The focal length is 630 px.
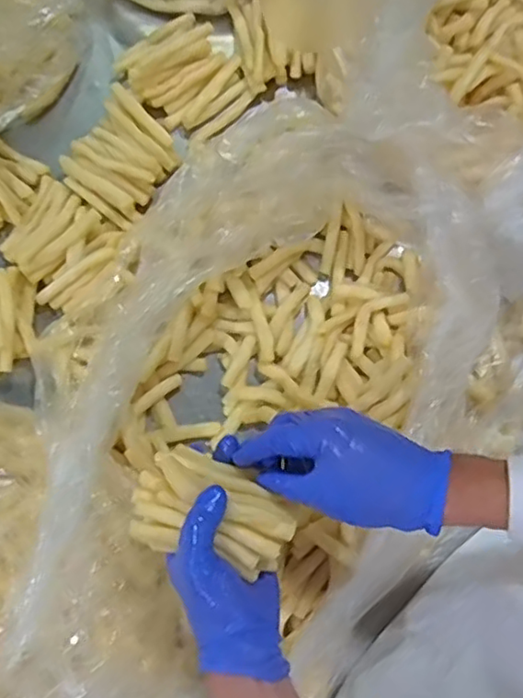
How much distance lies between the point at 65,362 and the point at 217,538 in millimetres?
254

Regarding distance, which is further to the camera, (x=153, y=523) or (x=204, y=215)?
(x=204, y=215)

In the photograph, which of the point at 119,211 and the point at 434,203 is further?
the point at 119,211

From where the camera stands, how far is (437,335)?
56.4 cm

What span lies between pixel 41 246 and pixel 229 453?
0.32 metres

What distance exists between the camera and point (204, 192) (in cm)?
62.3

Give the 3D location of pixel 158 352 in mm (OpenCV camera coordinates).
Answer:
(-102, 4, 626)

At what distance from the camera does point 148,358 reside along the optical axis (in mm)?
623

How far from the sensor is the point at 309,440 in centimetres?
43.1

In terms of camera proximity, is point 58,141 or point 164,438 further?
point 58,141

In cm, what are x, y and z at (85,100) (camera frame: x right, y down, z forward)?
(-20.3, -28.5, 73.2)

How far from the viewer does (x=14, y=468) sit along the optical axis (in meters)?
0.56

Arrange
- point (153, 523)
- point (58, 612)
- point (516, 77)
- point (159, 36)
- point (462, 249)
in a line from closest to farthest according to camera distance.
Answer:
1. point (153, 523)
2. point (58, 612)
3. point (462, 249)
4. point (516, 77)
5. point (159, 36)

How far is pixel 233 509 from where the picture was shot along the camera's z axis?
0.45 meters

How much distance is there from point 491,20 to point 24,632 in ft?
2.45

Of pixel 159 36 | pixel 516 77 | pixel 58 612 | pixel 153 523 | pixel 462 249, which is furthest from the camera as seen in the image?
pixel 159 36

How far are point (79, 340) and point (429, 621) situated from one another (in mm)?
401

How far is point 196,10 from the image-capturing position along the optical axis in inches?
29.46

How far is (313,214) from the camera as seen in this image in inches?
24.27

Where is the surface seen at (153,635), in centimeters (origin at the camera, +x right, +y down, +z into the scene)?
(-9.0, 23.8, 52.1)

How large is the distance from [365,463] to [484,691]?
0.500ft

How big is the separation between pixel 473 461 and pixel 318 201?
30.2 centimetres

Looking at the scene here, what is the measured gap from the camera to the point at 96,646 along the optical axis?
49.7 cm
